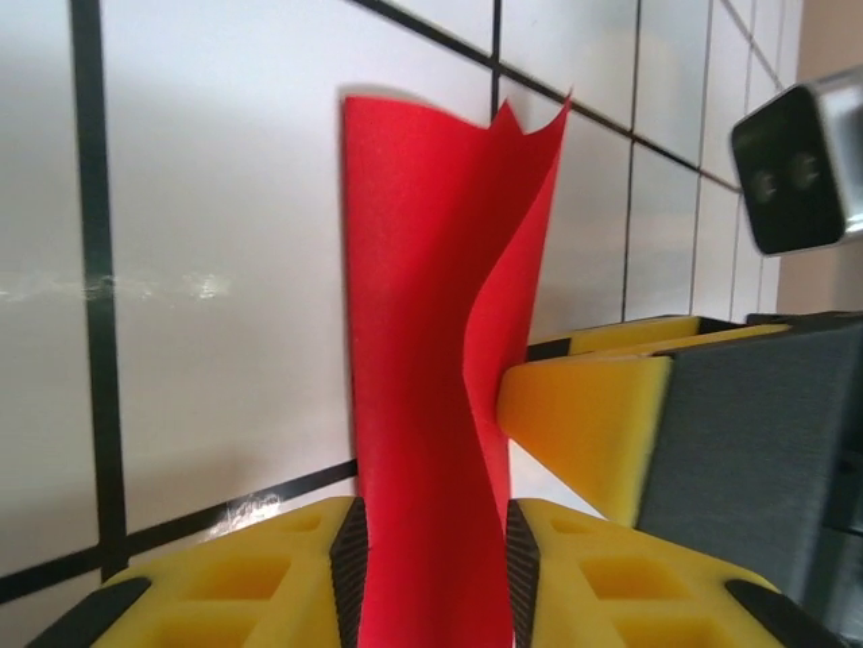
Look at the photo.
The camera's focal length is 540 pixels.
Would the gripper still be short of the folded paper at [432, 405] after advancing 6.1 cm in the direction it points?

nope

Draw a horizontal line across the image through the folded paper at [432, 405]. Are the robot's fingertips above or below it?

below

